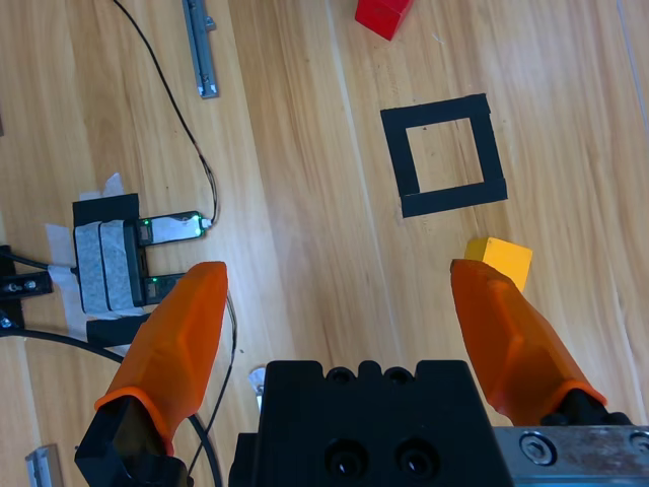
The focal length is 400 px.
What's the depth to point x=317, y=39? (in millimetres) 364 millimeters.
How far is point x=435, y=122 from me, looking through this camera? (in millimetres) 369 millimeters.
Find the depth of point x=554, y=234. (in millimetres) 372 millimeters.
